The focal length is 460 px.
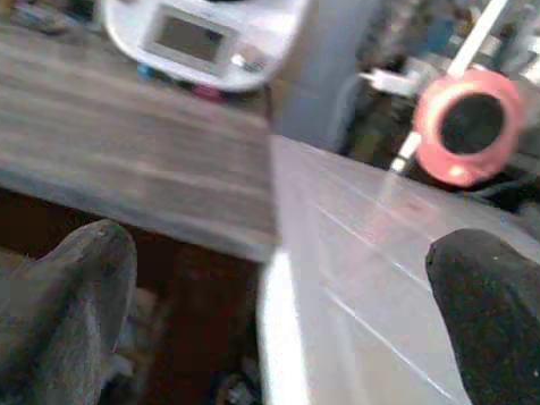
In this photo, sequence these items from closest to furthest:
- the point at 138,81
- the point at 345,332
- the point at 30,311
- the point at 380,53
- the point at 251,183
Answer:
1. the point at 30,311
2. the point at 345,332
3. the point at 251,183
4. the point at 138,81
5. the point at 380,53

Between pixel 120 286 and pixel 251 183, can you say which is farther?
pixel 251 183

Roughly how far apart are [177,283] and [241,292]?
5.3 cm

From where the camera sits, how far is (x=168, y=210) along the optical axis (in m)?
0.338

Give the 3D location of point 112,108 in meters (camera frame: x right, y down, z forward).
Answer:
(-0.171, -0.102, 0.490)

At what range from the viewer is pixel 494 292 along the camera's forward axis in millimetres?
78

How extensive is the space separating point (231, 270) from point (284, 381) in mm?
121

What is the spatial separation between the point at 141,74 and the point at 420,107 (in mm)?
399

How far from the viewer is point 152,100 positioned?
1.868ft

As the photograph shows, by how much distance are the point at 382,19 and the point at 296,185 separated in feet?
1.651

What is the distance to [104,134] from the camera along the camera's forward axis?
0.418 metres

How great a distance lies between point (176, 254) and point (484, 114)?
19.00 inches

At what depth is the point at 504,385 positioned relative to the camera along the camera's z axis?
0.246 feet

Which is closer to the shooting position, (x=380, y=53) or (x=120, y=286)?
(x=120, y=286)

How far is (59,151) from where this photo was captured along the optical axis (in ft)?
1.180

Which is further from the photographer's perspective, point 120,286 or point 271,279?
point 271,279

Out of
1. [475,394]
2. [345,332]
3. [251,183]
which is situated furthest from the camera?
[251,183]

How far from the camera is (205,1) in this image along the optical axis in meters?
0.696

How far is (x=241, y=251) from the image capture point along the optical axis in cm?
34.4

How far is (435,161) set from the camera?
652 millimetres

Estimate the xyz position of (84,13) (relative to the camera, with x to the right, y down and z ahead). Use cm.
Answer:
(-33.5, -34.1, 81.4)

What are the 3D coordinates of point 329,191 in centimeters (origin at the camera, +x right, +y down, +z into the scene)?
(6.8, -1.2, 52.8)

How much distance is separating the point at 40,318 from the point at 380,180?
615 mm
